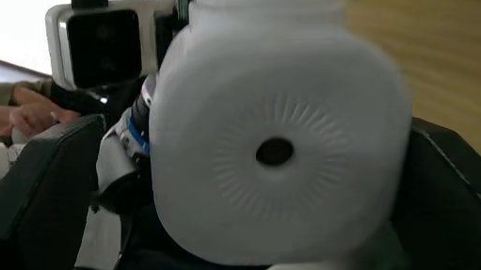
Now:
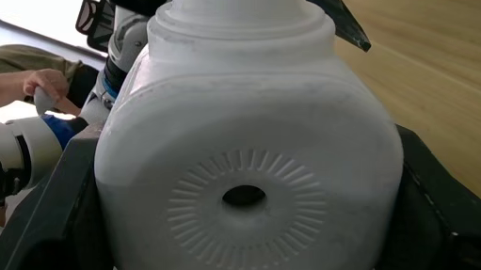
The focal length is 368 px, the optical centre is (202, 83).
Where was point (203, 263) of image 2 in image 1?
moved
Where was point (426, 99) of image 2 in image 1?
hidden
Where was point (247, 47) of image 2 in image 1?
moved
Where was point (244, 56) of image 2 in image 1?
moved
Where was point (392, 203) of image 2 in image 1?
on the gripper
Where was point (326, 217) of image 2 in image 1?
on the gripper
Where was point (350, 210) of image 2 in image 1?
on the gripper
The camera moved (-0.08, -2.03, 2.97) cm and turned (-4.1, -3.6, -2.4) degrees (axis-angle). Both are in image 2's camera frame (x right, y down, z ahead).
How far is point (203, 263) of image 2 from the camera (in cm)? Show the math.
In image 1: it moved, so can't triangulate
Depth ≈ 7.4 cm
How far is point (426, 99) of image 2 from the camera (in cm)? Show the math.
In image 1: hidden, so can't triangulate
Depth ≈ 31.7 cm
